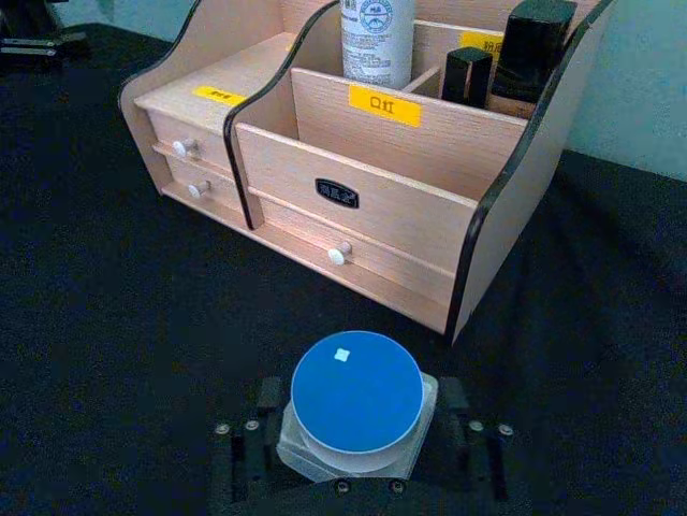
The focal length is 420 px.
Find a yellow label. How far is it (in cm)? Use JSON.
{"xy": [376, 102], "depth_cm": 25.7}
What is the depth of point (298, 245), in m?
0.303
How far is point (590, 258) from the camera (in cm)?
28.3
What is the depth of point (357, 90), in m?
0.260
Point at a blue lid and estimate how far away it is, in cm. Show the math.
Pixel: (356, 386)
Edge pixels: (292, 392), (422, 392)
Size in pixels = 422 - 292 = 130 px
Physical size ≈ 4.6 cm
Depth = focal length * physical size / size in pixels = 420 * 4.6 / 130 = 14.9 cm
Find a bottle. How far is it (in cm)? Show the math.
Pixel: (378, 27)
Edge pixels: (342, 44), (412, 44)
Size in pixels = 412 - 342 = 70 px
Physical size ≈ 4.3 cm
Depth = focal length * physical size / size in pixels = 420 * 4.3 / 70 = 25.8 cm
